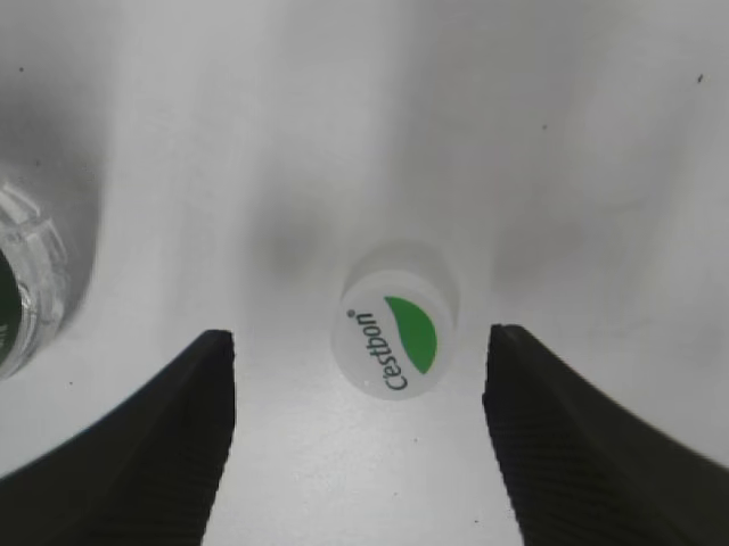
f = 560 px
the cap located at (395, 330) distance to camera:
15 centimeters
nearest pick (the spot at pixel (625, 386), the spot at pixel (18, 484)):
The spot at pixel (18, 484)
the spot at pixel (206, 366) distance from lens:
10 centimeters
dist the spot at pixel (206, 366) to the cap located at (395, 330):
6 centimeters
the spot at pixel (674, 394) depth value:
14 centimeters
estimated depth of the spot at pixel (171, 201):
15 centimeters
